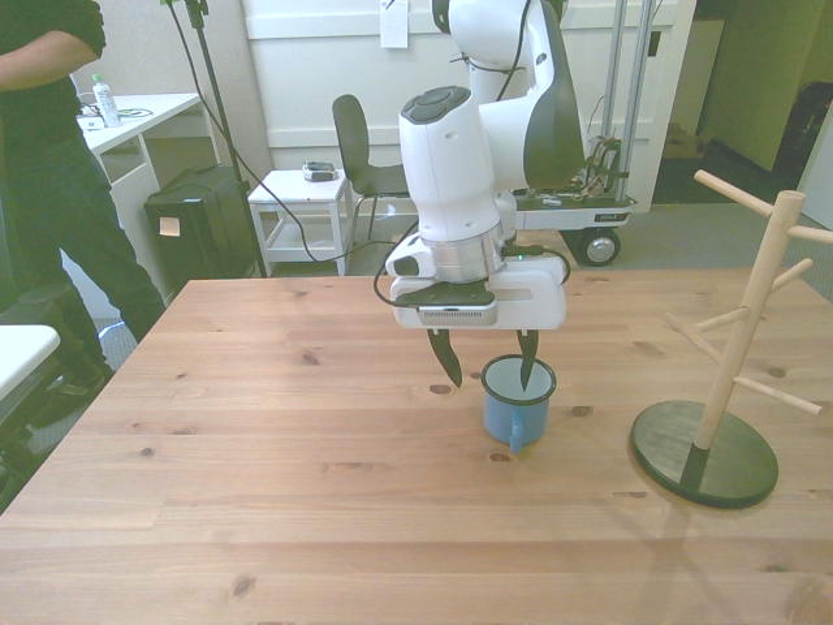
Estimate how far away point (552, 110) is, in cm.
50.7
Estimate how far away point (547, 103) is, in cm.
51.3
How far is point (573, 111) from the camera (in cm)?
51.1
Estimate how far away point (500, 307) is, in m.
0.565
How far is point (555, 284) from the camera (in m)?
0.536
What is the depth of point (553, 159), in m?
0.512
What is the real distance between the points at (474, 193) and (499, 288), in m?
0.114
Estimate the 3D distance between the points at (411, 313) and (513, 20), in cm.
36.5
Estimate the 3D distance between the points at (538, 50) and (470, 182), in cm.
21.4
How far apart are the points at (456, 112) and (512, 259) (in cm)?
16.3
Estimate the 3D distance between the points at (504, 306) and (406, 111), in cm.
22.6
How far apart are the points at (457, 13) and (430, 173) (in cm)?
30.1
